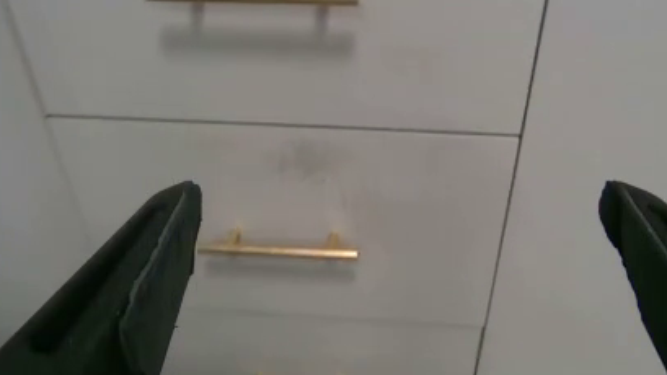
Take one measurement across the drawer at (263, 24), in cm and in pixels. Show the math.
Actual size ~ 39.7 cm
Opposite edges: (17, 24), (538, 24)
Size in pixels = 538 - 17 = 521 px
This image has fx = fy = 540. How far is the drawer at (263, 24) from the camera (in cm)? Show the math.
Depth = focal length * actual size / size in pixels = 540 * 39.7 / 521 = 41.1 cm
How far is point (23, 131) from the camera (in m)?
0.477
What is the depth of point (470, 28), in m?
0.394
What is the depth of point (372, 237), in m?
0.529
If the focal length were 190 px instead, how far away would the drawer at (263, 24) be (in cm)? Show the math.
Depth = focal length * actual size / size in pixels = 190 * 39.7 / 521 = 14.5 cm
